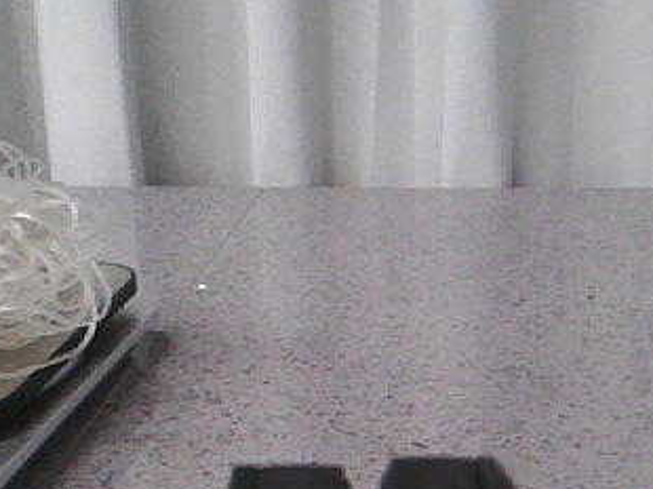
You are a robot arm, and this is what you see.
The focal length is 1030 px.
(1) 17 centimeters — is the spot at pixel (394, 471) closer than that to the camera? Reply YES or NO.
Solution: YES
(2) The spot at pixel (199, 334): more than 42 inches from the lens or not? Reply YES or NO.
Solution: NO
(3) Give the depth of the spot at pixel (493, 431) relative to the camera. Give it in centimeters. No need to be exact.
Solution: Looks like 38 centimeters.
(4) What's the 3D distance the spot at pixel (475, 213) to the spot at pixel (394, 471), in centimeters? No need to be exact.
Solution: They're about 56 centimeters apart.
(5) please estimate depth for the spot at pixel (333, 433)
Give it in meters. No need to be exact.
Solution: Its depth is about 0.38 meters.
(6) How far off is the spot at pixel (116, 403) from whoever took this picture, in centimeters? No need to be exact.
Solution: The depth is 41 centimeters.
